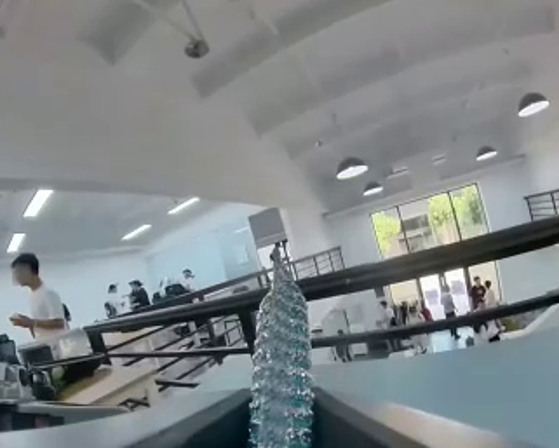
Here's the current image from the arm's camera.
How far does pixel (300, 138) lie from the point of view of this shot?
556.6 centimeters.
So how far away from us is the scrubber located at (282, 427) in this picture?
7.2 centimeters.
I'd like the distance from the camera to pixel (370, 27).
315.0 centimeters.
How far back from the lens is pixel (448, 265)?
68.2 centimeters.
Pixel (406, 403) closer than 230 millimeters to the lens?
No.
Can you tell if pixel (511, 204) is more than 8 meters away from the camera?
No.
